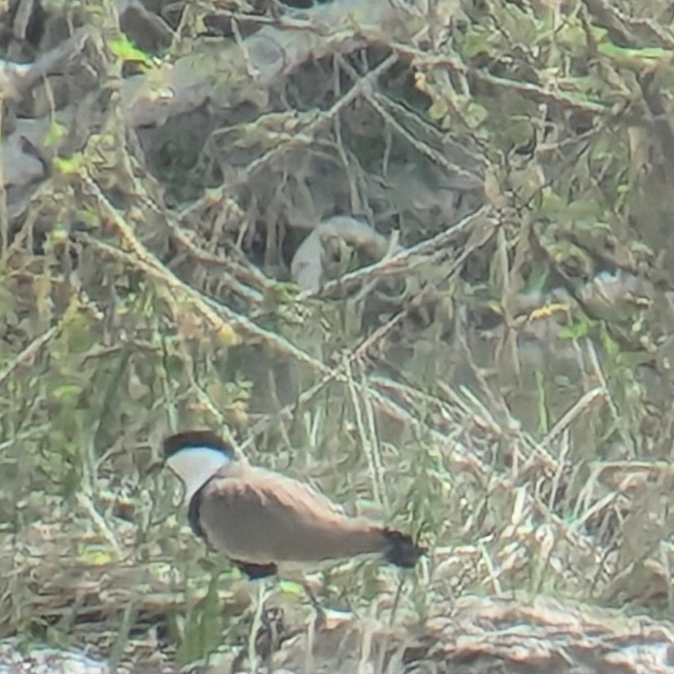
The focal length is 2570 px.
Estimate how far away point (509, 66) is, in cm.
268.8
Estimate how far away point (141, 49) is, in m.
2.748
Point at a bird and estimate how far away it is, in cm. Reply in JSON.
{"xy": [270, 513], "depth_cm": 245.5}
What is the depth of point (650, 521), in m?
2.449
